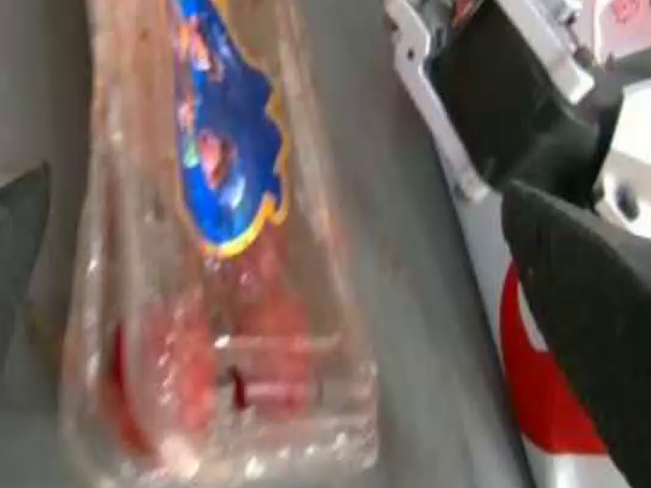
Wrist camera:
Taking depth into account, pixel (x=13, y=307) and pixel (x=6, y=30) are 63 mm apart.
Pixel (x=100, y=378) sits 106 mm from the camera.
The range from the camera to pixel (x=13, y=307) is 106 mm.
In the comparison between pixel (x=331, y=434) and pixel (x=457, y=237), the closer to the camera is pixel (x=331, y=434).
Seen from the camera, of pixel (x=210, y=375) and pixel (x=637, y=100) the further one is pixel (x=637, y=100).
The camera sees pixel (x=6, y=30) at a depth of 138 mm.
The distance of pixel (x=210, y=375) from pixel (x=457, y=237) is about 282 mm.
